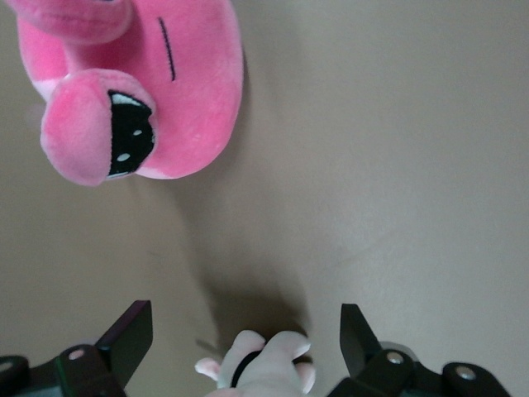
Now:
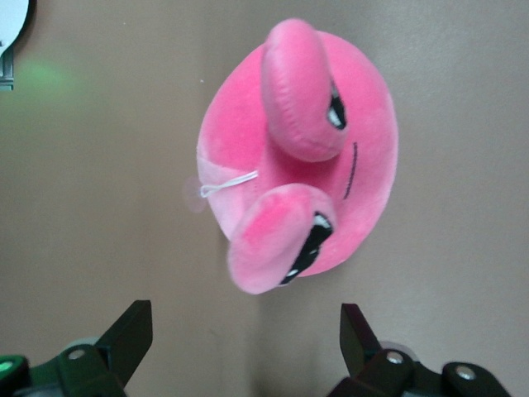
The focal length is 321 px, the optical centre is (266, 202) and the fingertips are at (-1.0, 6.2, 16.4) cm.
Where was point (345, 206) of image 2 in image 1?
[178, 87]
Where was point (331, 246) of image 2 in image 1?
[190, 131]
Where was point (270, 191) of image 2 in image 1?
[60, 82]
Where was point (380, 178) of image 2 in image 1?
[211, 50]
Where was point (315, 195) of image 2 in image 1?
[106, 75]
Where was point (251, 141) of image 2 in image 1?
[51, 44]
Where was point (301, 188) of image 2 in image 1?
[90, 71]
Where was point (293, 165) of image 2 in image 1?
[96, 56]
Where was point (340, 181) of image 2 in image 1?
[157, 62]
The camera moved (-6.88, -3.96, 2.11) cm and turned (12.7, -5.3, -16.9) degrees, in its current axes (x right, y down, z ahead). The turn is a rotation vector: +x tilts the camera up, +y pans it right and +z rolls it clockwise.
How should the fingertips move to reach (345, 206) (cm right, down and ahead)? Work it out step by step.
Match in image 1: (178, 87)
Lens distortion: small
With the camera's turn undone = (178, 87) rotated by (-12.7, 5.3, 16.9) degrees = (237, 148)
Disparity in x = 237 - 345 = -108 px
Pixels from centre = 237 - 266 = -29 px
Depth = (focal length * move right - pixels from centre * move ahead) / disparity = (321 * (-6.88) - (-29) * 2.11) / (-108) = (-2208.48 - (-61.19)) / (-108) = -2147.29 / (-108) = 19.9 cm
Right of the camera = (x - centre x) * depth / focal length = (345 - 266) * 19.9 / 321 = 4.9 cm
Down from the camera = (y - centre y) * depth / focal length = (206 - 202) * 19.9 / 321 = 0.2 cm
Offset = (right, down, depth) - fingertips = (4.9, 0.2, 19.9) - (-1.0, 6.2, 16.4) = (5.9, -6.0, 3.5) cm
Would the fingertips close on that exact spot? no
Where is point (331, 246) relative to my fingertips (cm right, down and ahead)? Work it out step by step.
Match in image 1: (190, 131)
Lens distortion: small
With the camera's turn undone = (190, 131) rotated by (-12.7, 5.3, 16.9) degrees = (235, 189)
Disparity in x = 235 - 331 = -96 px
Pixels from centre = 235 - 266 = -31 px
Depth = (focal length * move right - pixels from centre * move ahead) / disparity = (321 * (-6.88) - (-31) * 2.11) / (-96) = (-2208.48 - (-65.41)) / (-96) = -2143.07 / (-96) = 22.3 cm
Right of the camera = (x - centre x) * depth / focal length = (331 - 266) * 22.3 / 321 = 4.5 cm
Down from the camera = (y - centre y) * depth / focal length = (246 - 202) * 22.3 / 321 = 3.1 cm
Offset = (right, down, depth) - fingertips = (4.5, 3.1, 22.3) - (-1.0, 6.2, 16.4) = (5.5, -3.1, 5.9) cm
Would the fingertips close on that exact spot? no
